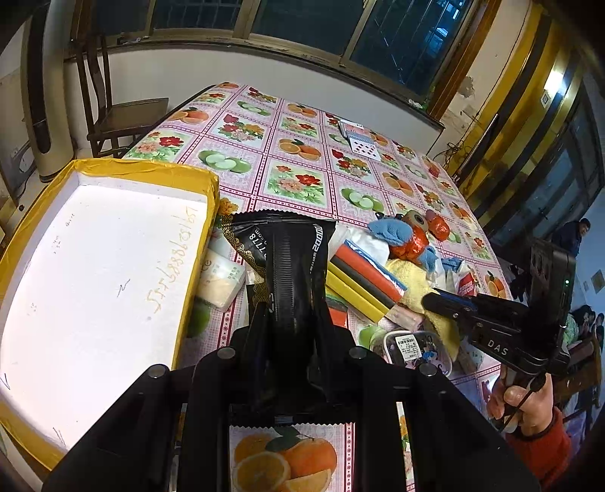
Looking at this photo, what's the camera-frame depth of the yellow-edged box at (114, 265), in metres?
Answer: 0.181
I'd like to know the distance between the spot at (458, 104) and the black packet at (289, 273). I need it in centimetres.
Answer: 172.8
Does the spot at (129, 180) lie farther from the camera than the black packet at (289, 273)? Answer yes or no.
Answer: yes
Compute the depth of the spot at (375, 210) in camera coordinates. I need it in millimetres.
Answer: 388
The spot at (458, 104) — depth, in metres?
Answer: 1.021
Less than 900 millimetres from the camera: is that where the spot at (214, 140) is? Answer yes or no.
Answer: yes
